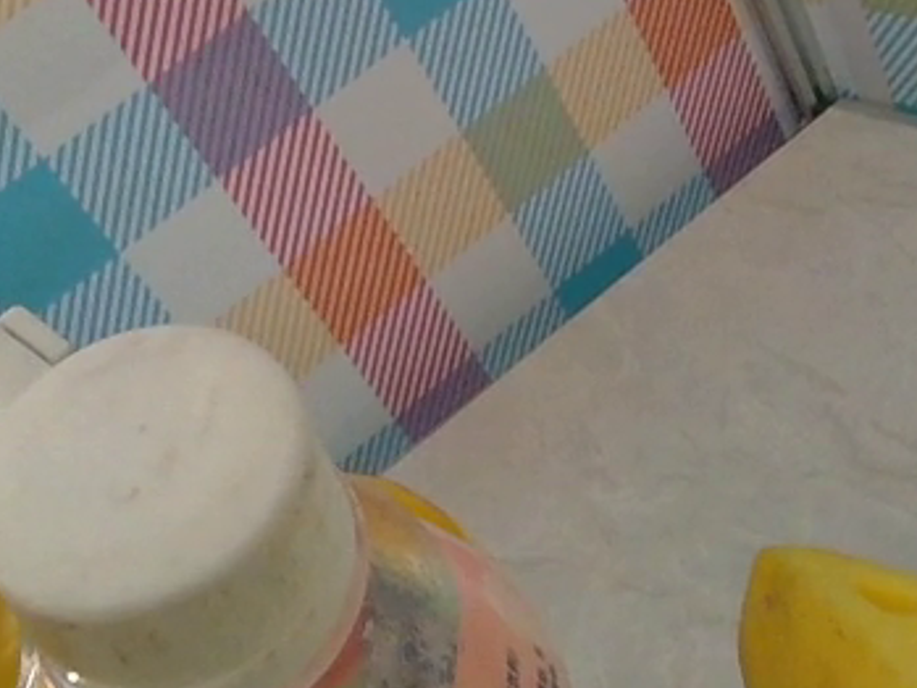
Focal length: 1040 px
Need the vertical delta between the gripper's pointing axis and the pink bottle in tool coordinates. 0.8 centimeters up.
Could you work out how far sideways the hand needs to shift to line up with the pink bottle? 0.8 centimeters to the left.
